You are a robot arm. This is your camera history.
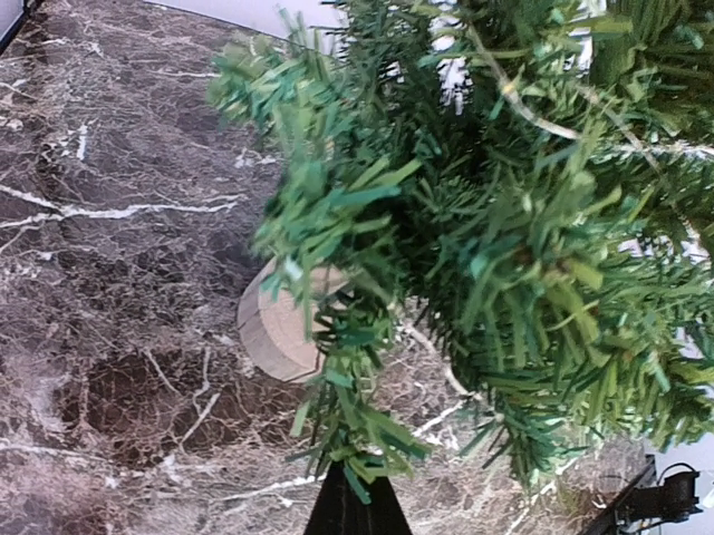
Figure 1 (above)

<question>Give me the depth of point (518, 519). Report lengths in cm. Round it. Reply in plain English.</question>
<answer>Point (518, 519) sits 34cm from the camera.</answer>
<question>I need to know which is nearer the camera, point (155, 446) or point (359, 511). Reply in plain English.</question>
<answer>In this photo, of point (155, 446) and point (359, 511), the one closer to the camera is point (359, 511).</answer>
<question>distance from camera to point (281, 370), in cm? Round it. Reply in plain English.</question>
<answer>The camera's distance to point (281, 370) comes out to 27cm.</answer>
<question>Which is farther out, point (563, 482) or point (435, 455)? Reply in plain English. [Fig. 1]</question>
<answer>Between point (563, 482) and point (435, 455), the more distant from the lens is point (563, 482).</answer>
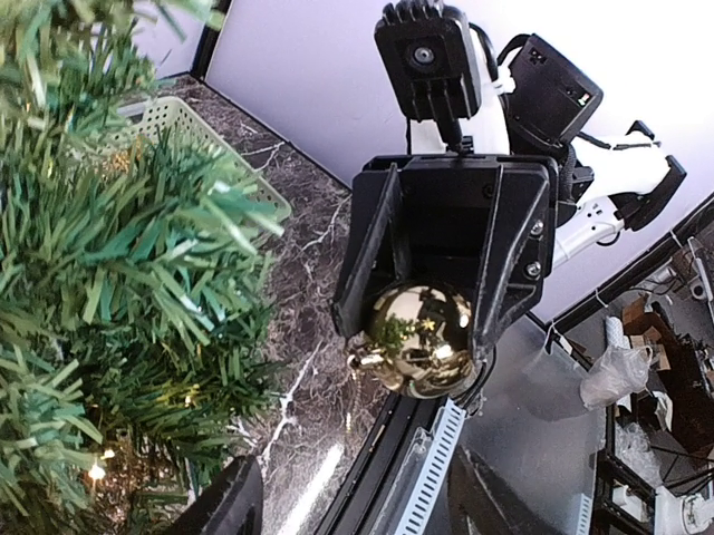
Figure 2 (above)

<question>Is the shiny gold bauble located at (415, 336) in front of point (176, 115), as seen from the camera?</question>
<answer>yes</answer>
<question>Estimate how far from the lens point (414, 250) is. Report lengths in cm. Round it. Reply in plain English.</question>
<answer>Measured from the camera, point (414, 250) is 20cm away.</answer>
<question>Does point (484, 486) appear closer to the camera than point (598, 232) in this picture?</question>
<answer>yes</answer>
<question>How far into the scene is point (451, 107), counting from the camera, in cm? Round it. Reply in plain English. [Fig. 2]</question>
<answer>The camera's distance to point (451, 107) comes out to 14cm.</answer>
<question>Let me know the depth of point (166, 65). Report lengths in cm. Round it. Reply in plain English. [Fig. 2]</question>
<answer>Measured from the camera, point (166, 65) is 69cm away.</answer>
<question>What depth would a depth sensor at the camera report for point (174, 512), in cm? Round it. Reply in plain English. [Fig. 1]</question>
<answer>Looking through the camera, point (174, 512) is about 20cm away.</answer>
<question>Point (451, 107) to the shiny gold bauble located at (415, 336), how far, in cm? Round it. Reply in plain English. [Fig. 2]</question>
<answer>The segment joining point (451, 107) and the shiny gold bauble located at (415, 336) has a length of 9cm.</answer>
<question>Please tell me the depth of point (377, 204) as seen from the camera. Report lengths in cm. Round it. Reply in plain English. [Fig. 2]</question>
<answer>The estimated depth of point (377, 204) from the camera is 16cm.</answer>
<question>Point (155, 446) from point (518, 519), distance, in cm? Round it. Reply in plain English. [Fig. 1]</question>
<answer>Straight-line distance, point (155, 446) to point (518, 519): 39cm.</answer>
